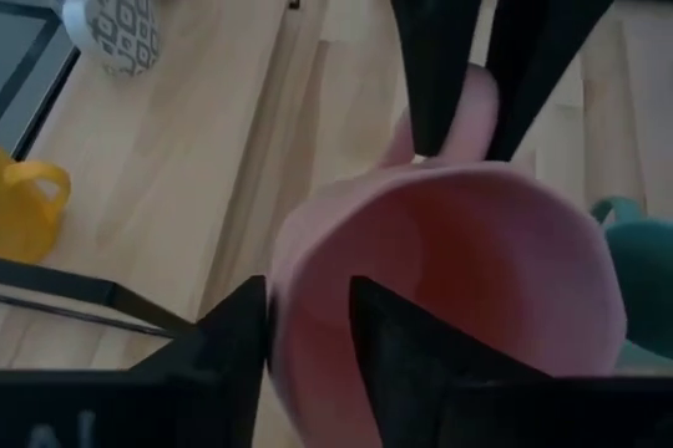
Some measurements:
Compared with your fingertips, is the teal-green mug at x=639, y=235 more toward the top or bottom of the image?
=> top
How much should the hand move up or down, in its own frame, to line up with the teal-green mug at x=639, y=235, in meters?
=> down 0.04 meters
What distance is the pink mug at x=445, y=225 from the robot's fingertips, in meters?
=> 0.06 meters
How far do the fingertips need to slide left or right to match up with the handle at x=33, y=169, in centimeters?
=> left 17 centimeters
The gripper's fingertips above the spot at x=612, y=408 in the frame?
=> yes
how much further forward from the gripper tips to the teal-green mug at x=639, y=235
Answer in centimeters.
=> 14 centimeters
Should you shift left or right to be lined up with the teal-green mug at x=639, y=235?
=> right
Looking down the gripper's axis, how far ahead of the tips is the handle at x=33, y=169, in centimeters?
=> 16 centimeters
